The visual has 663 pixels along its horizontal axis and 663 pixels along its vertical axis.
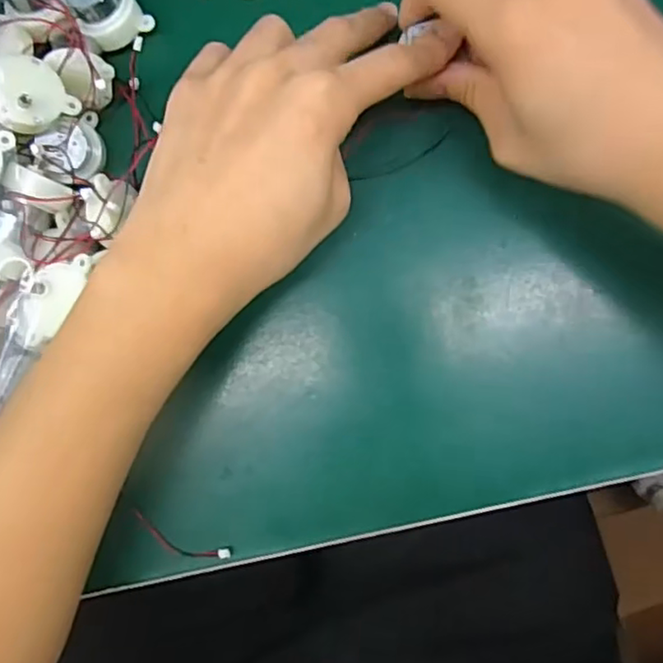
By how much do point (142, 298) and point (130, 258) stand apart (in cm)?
1.7

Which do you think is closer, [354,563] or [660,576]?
[354,563]

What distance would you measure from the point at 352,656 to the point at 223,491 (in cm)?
19.1

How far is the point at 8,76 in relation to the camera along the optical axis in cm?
25.5

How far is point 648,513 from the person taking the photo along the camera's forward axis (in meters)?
1.301

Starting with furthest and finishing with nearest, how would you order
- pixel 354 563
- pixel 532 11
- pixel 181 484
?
pixel 354 563 → pixel 181 484 → pixel 532 11

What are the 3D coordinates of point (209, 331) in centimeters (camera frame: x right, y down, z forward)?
(-4.8, 0.0, 24.2)

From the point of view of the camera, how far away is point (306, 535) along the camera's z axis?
0.311m

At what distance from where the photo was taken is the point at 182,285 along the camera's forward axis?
225 mm

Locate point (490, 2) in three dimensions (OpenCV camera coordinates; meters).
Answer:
(0.058, -0.120, 0.225)

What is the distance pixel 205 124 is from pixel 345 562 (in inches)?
12.33

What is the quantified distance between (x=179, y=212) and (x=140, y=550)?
0.171 metres

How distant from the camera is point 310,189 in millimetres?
236

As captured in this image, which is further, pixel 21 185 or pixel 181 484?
pixel 181 484

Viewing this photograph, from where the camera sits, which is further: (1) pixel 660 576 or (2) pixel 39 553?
(1) pixel 660 576

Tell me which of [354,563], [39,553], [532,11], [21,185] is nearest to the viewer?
[532,11]

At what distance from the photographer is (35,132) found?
0.274 meters

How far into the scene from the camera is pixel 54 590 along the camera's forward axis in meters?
0.264

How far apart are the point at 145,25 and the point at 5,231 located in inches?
4.91

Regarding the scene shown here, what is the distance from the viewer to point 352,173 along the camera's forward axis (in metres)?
0.297

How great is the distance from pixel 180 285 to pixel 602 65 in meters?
0.168

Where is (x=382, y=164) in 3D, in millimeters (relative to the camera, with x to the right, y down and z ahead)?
(25, -81, 301)

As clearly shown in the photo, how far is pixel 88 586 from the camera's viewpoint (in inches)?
11.63
